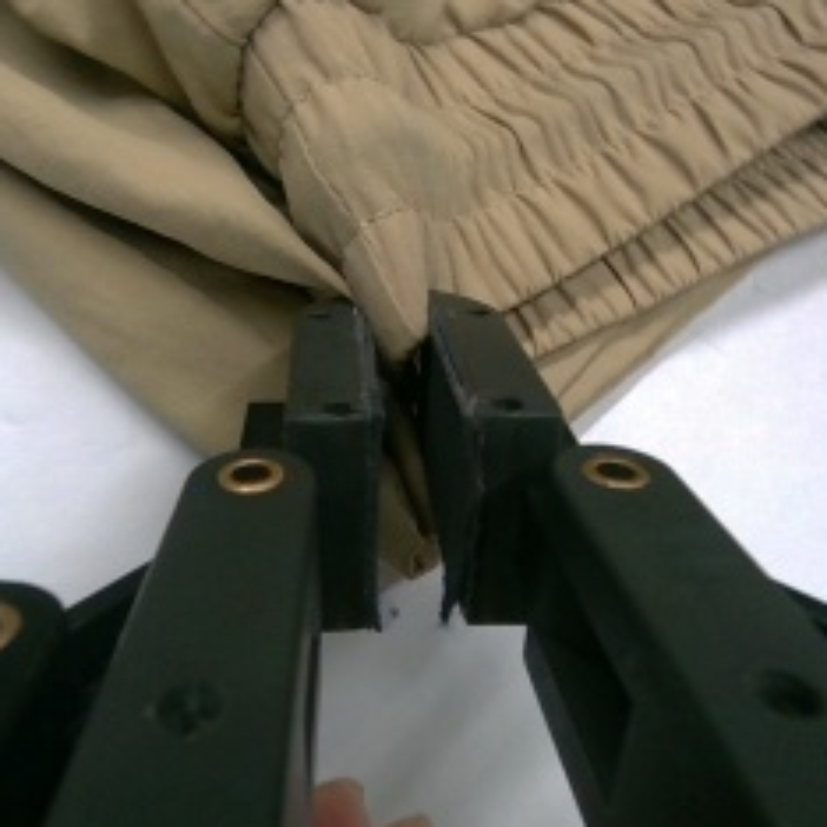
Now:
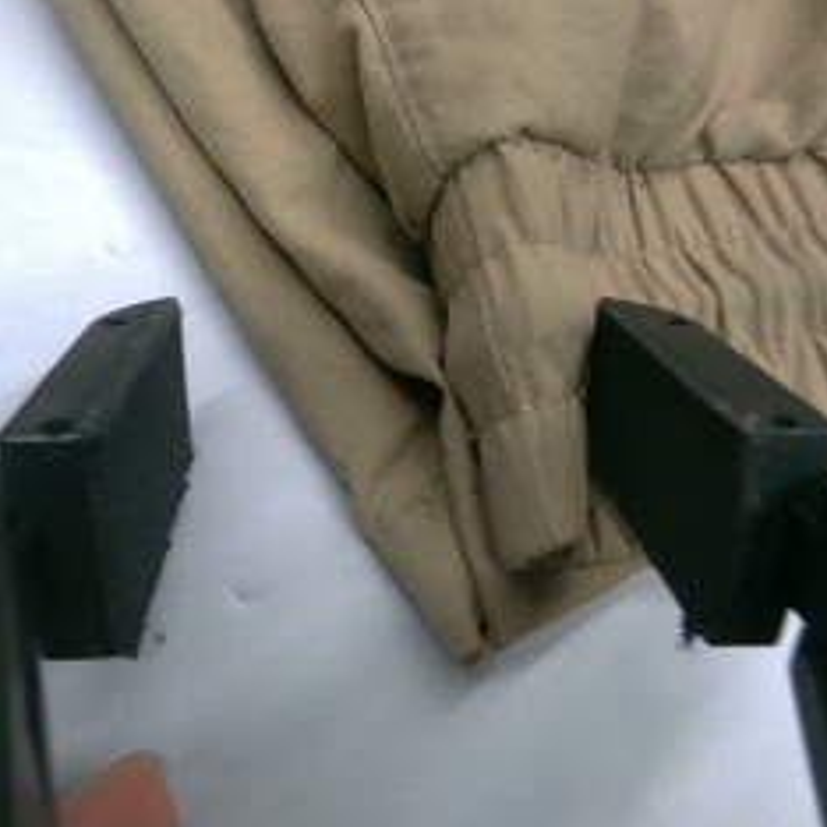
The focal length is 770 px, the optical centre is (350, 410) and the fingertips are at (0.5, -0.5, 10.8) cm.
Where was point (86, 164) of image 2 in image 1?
out of view
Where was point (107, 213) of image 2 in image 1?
[0, 380]
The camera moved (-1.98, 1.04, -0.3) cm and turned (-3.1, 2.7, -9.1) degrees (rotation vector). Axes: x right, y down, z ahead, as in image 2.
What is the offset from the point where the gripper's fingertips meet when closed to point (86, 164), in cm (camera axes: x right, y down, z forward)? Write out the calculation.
Same point in image 1: out of view, so can't triangulate
Depth by eye ≈ 12.0 cm
Right of the camera = (x - centre x) · depth / focal length = (86 - 350) · 12.0 / 770 = -4.1 cm
Down from the camera = (y - centre y) · depth / focal length = (164 - 410) · 12.0 / 770 = -3.8 cm
From the fingertips = (right, down, depth) - fingertips = (-4.1, -3.8, 12.0) - (0.5, -0.5, 10.8) = (-4.6, -3.3, 1.2) cm
Between the fingers? no
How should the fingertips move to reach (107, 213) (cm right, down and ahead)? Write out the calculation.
Same point in image 1: (0, 380)
Lens distortion: small
Without the rotation = (0, 380) rotated by (3.1, -2.7, 9.1) degrees = (-34, 278)
Disparity in x = -34 - 107 = -141 px
Pixels from centre = -34 - 350 = -384 px
Depth = (focal length · move right - pixels from centre · move ahead) / disparity = (770 · (-1.98) - (-384) · (-0.3)) / (-141) = (-1524.6 - 115.2) / (-141) = -1639.8 / (-141) = 11.6 cm
Right of the camera = (x - centre x) · depth / focal length = (107 - 350) · 11.6 / 770 = -3.7 cm
Down from the camera = (y - centre y) · depth / focal length = (213 - 410) · 11.6 / 770 = -3.0 cm
From the fingertips = (right, down, depth) - fingertips = (-3.7, -3.0, 11.6) - (0.5, -0.5, 10.8) = (-4.2, -2.5, 0.8) cm
Between the fingers? no
